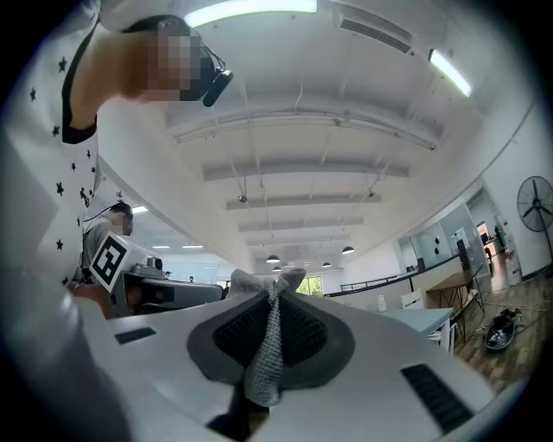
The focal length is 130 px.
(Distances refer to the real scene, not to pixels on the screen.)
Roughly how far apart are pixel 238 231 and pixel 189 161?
326.7 cm

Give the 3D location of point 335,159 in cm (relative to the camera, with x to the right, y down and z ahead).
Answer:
(139.5, -155.3, 271.1)

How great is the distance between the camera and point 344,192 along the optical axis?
3890 millimetres

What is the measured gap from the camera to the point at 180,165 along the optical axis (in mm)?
2036

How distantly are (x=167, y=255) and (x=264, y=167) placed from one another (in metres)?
6.02

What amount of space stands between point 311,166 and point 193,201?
276.8cm

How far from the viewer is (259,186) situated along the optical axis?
3.35 m

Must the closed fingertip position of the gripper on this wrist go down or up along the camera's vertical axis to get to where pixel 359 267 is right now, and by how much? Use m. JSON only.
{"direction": "down", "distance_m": 1.803}

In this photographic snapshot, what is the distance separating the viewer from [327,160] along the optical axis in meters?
2.74

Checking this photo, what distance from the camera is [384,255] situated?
394.0cm

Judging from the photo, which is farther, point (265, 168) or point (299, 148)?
point (265, 168)

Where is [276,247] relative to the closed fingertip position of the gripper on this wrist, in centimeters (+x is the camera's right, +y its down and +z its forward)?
(4.4, 104.9, 634.1)

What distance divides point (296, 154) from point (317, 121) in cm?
89.6

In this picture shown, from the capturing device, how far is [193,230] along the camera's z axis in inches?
100.82

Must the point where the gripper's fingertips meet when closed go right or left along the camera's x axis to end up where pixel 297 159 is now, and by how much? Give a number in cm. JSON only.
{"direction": "right", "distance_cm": 48.8}

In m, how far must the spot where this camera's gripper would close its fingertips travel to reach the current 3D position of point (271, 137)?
2.69

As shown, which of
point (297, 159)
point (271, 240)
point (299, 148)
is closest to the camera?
point (299, 148)

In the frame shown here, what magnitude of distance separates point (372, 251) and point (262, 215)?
4.59 metres

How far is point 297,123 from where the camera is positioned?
69.75 inches

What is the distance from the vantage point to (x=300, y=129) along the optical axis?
2.05 meters

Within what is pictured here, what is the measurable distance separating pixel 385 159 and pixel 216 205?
4753mm

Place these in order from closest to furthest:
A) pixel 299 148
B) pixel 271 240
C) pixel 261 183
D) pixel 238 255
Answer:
pixel 299 148
pixel 261 183
pixel 238 255
pixel 271 240

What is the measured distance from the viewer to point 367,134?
2.02 m

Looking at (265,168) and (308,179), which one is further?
(308,179)

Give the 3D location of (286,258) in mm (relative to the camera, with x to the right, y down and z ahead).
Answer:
(518, 1682, 6457)

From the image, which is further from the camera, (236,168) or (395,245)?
(395,245)

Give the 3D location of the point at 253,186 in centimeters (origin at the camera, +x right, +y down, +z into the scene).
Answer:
(-59.4, -103.6, 331.7)
